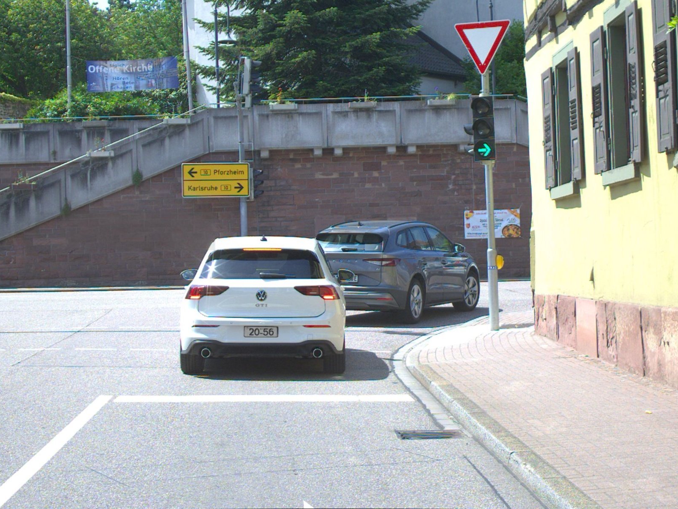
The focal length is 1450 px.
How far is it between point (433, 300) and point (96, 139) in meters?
25.1

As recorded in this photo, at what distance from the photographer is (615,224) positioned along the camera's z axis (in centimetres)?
1446

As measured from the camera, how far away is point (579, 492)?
7.87m

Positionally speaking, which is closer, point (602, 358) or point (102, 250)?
point (602, 358)

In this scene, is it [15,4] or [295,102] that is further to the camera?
[15,4]

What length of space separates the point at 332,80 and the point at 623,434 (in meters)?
39.1

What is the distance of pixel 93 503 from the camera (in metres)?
8.18

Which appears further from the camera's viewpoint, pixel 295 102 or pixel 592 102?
pixel 295 102

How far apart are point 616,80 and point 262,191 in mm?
29653

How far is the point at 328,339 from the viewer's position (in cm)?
1461

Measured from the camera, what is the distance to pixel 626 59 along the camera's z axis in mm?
13820

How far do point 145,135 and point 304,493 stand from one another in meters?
38.7

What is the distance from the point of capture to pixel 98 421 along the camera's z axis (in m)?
11.4

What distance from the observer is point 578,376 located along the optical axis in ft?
44.2

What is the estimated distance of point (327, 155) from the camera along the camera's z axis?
43.9 m

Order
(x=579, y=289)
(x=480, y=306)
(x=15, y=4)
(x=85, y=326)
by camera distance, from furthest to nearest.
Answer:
(x=15, y=4) > (x=480, y=306) > (x=85, y=326) > (x=579, y=289)

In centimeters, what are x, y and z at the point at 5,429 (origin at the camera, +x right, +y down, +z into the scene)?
(-250, 130, 1085)

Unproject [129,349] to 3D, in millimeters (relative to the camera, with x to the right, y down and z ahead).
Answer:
(-2653, 1191, 18349)

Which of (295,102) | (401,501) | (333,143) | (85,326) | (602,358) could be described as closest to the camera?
(401,501)

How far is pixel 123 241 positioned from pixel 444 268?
71.4 ft

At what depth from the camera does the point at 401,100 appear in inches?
1708

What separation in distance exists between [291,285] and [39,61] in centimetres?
5059

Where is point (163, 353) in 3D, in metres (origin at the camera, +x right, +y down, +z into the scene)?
(-2.14, 1.20, 17.65)
